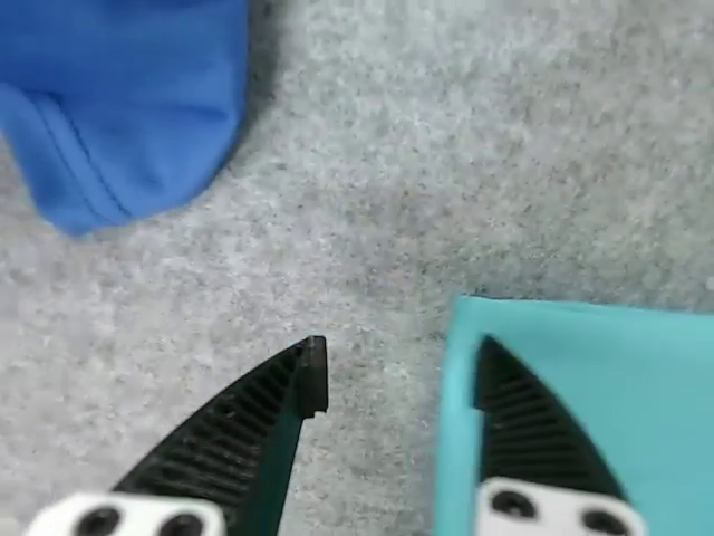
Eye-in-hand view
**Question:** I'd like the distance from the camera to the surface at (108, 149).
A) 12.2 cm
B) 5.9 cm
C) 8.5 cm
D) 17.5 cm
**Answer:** A

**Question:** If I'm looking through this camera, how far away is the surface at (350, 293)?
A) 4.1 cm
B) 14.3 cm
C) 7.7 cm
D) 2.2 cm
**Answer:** B

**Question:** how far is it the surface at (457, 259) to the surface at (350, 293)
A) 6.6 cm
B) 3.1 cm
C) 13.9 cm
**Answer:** B

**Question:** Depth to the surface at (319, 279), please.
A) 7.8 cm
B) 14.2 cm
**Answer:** B

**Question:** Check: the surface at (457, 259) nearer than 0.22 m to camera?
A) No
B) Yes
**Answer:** B

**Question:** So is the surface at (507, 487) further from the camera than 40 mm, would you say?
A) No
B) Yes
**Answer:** B

